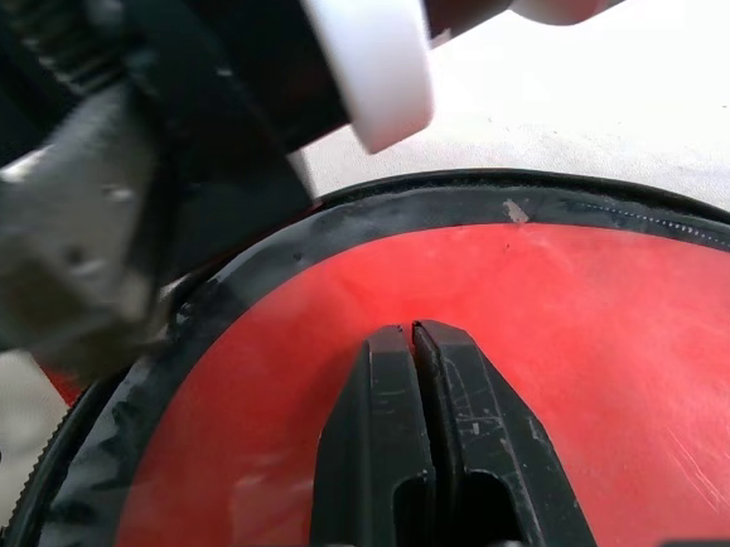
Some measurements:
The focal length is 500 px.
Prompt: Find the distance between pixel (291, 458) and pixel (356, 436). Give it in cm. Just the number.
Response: 3.4

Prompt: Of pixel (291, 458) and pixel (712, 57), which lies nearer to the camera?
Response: pixel (291, 458)

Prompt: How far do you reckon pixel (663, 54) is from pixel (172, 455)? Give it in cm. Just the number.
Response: 23.0

